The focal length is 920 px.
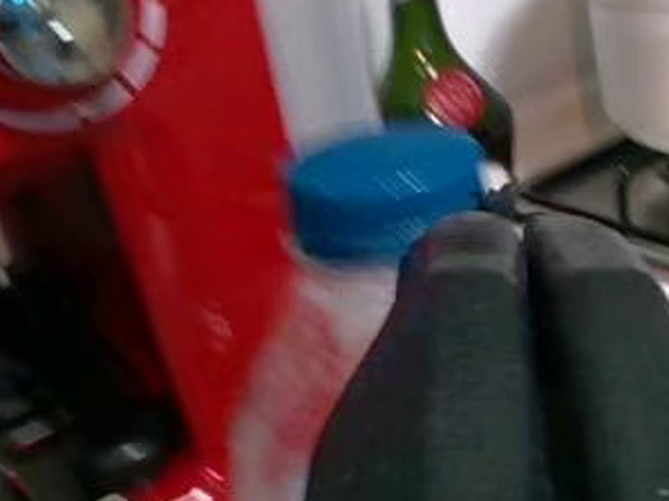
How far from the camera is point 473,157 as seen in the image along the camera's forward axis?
5.28 inches

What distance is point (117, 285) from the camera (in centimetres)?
35.3

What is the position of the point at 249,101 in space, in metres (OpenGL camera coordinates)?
(-0.031, 0.054, -0.333)

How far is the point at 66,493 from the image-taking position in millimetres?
376

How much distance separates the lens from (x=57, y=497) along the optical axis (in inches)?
14.77

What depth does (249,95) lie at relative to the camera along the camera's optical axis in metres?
0.332

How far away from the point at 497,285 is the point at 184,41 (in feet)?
0.843

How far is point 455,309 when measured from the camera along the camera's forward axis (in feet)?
0.239

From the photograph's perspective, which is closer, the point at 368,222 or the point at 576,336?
the point at 576,336

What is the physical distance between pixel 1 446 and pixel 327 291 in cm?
30.9

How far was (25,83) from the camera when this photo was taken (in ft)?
0.939

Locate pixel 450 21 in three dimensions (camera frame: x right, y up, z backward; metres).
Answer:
(0.083, 0.163, -0.635)

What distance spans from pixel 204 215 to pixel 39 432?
0.430 feet

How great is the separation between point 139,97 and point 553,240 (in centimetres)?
24.3

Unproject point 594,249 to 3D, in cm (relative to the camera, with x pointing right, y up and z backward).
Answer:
(2.4, 0.0, -8.4)

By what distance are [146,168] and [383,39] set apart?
28.5 centimetres

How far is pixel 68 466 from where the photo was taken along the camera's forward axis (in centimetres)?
38.5

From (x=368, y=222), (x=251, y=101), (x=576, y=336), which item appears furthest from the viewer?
(x=251, y=101)

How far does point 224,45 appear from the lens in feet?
1.056

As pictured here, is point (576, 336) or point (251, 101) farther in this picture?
point (251, 101)

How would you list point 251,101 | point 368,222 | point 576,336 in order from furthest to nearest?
point 251,101 → point 368,222 → point 576,336

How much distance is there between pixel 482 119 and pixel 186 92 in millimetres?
252

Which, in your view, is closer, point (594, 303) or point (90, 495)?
point (594, 303)
